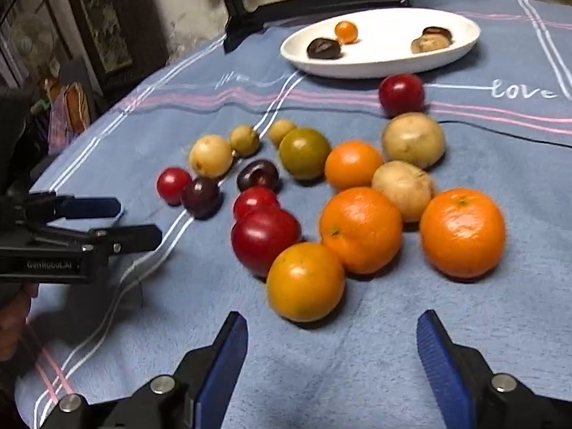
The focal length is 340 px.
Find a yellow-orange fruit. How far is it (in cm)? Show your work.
Position in the image: (305, 282)
Endpoints: (282, 317), (330, 249)
Size in the image = sqrt((330 - 282)**2 + (317 - 249)**2) = 83 px
Actual size ~ 3.9 cm
Depth = focal length * actual size / size in the image = 340 * 3.9 / 83 = 16.0 cm
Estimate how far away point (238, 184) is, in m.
0.236
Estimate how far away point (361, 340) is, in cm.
15.6
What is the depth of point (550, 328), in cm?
13.5
